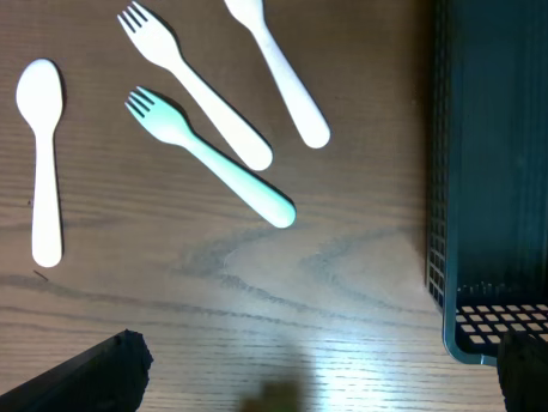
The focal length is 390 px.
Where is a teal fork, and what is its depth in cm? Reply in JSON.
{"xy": [214, 168], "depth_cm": 30.5}
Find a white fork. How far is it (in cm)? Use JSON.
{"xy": [198, 83], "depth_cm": 29.9}
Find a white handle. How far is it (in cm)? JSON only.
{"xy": [286, 78], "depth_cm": 30.0}
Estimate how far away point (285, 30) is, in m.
0.30
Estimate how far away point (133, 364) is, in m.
0.09
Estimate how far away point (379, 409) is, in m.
0.33
